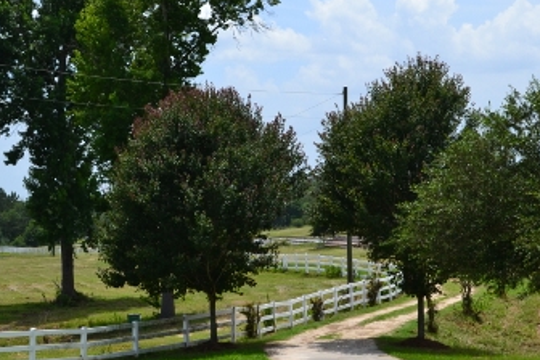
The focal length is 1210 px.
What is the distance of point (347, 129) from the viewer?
3725 cm

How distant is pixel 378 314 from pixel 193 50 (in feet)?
40.6

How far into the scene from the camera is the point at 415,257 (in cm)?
3447

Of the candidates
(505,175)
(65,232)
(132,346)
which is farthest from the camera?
(65,232)

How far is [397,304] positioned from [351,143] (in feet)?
51.0

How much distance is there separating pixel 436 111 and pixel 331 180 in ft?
12.9

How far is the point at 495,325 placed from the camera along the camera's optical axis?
45.1 meters

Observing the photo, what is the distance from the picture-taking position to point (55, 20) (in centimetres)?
5445

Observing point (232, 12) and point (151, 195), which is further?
point (232, 12)

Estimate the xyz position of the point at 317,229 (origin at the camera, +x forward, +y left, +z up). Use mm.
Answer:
(38650, -1511, -1562)

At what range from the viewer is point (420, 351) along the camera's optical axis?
34530mm

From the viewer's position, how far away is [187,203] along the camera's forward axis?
3467 cm

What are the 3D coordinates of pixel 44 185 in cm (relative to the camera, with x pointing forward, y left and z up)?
(5537, 1016, -26)

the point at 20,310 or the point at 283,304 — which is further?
the point at 20,310

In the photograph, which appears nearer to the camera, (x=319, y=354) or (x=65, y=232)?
(x=319, y=354)

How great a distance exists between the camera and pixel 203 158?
35660 mm

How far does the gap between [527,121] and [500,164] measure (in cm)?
137

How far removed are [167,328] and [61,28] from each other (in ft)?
64.8

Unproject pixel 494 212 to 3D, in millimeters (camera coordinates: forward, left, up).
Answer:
(30595, -5692, -836)

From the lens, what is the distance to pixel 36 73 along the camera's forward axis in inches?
2186

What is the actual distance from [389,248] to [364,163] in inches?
107

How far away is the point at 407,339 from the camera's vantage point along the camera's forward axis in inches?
1457

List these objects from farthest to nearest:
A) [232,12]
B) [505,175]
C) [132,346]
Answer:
[232,12] → [132,346] → [505,175]
